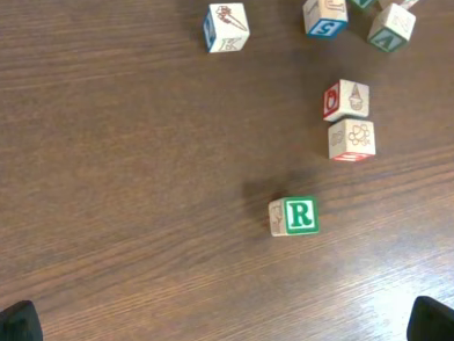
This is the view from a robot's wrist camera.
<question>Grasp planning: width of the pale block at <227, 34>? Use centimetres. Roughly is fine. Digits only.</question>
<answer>4</answer>
